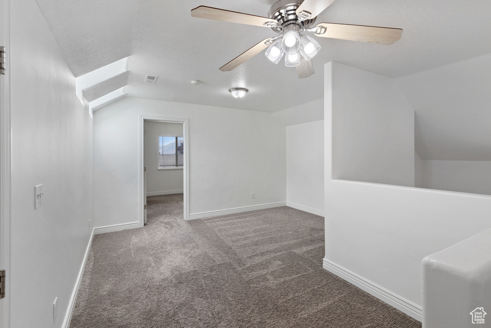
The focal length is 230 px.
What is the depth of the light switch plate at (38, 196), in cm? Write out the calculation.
Edges: (39, 184), (39, 207)
Real size ≈ 11.7 cm
Size in the image = 207 - 184 = 23 px
Depth = focal length × real size / size in the image = 230 × 11.7 / 23 = 117.0 cm
